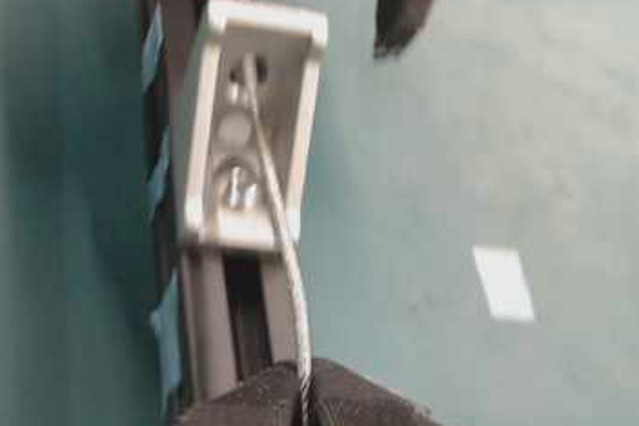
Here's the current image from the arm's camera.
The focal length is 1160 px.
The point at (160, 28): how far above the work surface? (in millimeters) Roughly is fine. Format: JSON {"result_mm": 36}
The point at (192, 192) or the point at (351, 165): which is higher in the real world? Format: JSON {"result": "point at (192, 192)"}
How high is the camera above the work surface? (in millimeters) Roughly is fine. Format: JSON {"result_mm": 179}
